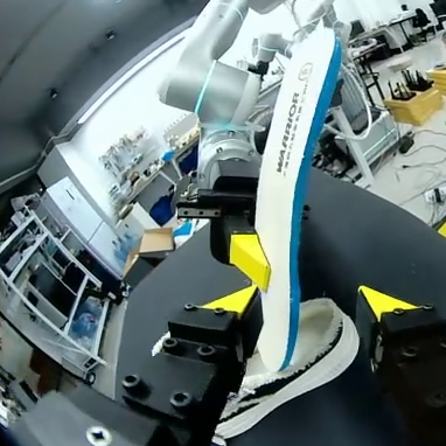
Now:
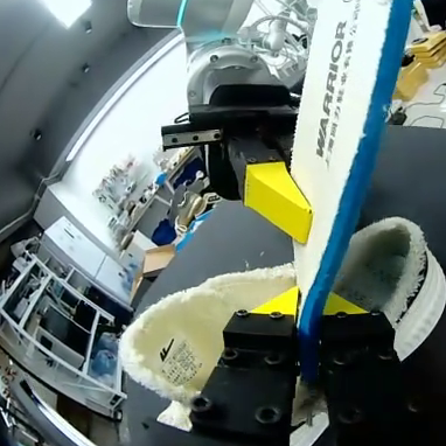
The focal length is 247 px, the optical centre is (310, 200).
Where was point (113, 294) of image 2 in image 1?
[104, 261]
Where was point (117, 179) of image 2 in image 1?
[125, 148]
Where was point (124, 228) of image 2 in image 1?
[124, 197]
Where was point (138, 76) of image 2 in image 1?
[161, 51]
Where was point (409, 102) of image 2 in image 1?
[419, 127]
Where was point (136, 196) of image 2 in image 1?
[141, 168]
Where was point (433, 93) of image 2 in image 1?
[444, 124]
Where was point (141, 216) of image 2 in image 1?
[143, 189]
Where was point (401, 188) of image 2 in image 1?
[355, 262]
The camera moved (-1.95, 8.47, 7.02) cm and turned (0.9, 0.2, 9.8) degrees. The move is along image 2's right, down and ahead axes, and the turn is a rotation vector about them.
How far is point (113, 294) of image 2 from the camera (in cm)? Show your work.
Same point in image 1: (104, 261)
Lens distortion: too large to triangulate
Estimated depth ≈ 256.5 cm
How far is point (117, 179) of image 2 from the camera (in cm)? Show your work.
Same point in image 1: (125, 148)
Lens distortion: too large to triangulate
Estimated depth ≈ 351.4 cm
